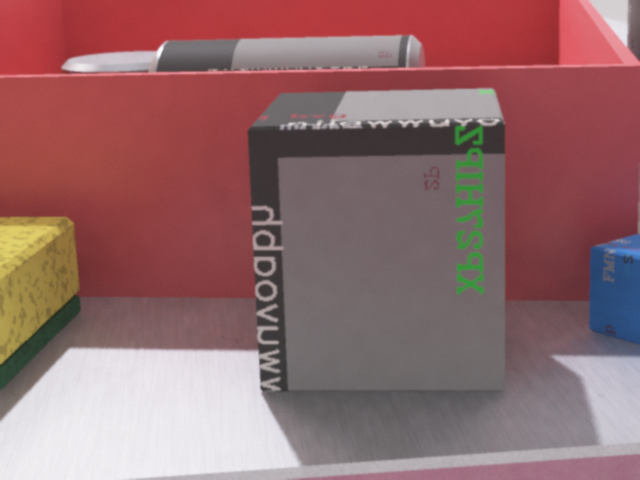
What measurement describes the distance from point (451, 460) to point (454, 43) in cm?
72.2

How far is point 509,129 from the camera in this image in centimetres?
40.3

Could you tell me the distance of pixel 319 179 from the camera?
1.074 ft

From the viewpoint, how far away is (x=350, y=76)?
1.333 feet

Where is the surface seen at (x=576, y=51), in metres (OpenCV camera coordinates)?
(0.140, -0.103, 0.705)

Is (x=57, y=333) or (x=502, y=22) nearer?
(x=57, y=333)

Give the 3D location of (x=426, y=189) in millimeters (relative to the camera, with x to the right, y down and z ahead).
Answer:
(27, -13, 325)

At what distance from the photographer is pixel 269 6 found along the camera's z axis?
1.00 m

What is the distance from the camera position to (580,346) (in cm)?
37.0

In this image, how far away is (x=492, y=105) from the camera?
0.35 m

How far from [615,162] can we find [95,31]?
696 millimetres

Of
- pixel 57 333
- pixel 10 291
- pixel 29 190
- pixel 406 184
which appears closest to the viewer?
pixel 406 184

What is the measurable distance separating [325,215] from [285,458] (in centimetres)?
6.5

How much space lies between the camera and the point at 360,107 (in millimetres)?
352

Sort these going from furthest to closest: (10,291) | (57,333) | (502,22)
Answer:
(502,22), (57,333), (10,291)

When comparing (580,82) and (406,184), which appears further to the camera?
(580,82)

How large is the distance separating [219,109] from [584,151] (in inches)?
4.59

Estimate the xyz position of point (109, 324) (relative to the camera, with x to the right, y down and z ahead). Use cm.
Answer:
(-6.6, 2.7, 40.7)

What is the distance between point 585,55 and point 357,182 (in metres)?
0.32

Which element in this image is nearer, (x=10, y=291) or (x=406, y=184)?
(x=406, y=184)

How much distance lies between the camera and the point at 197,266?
0.43 m

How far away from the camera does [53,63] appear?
1007 millimetres

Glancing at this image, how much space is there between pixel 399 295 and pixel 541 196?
0.306 ft
